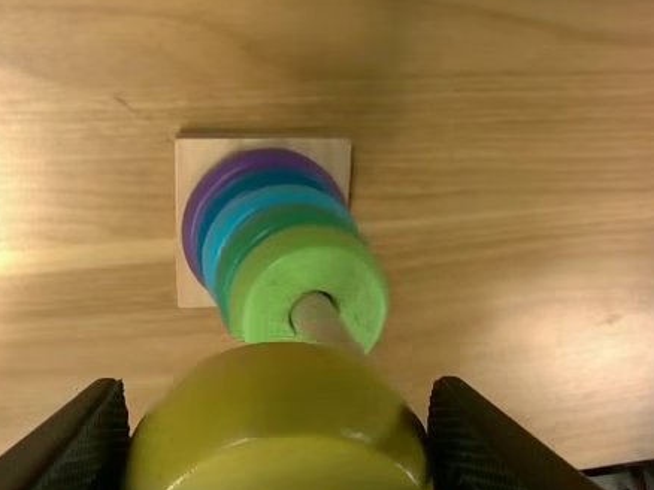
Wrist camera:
[request] Identify the one closer to the camera: the surface at (259, 298) or the surface at (111, 280).
a. the surface at (111, 280) b. the surface at (259, 298)
[reply] b
[request] The surface at (78, 168) and the peg near (318, 314): distance?
a. 16 cm b. 33 cm
[reply] a
[request] What's the z-distance of the peg near (318, 314) from the camera?
a. 33 cm b. 18 cm
[reply] b
[request] Give the depth of the surface at (459, 174) relative to the camera.
a. 16 cm b. 32 cm c. 46 cm d. 23 cm
[reply] b
